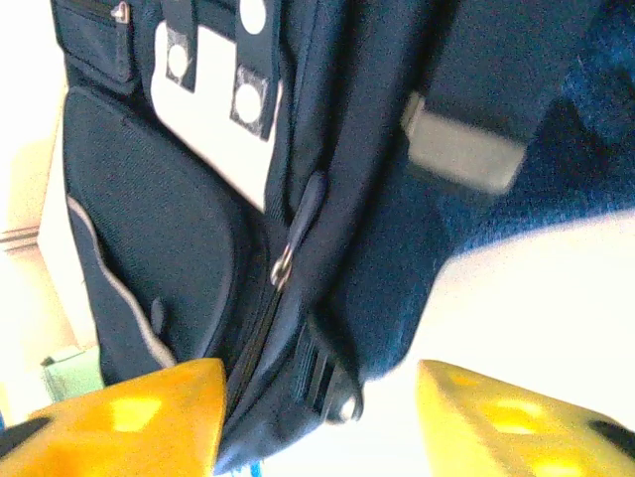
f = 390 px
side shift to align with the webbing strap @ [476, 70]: 35 millimeters to the right
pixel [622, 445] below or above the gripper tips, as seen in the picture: below
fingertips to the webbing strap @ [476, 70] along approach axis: 28 millimeters
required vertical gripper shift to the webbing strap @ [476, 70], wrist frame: 67 millimeters up
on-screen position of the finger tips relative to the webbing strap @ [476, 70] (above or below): below
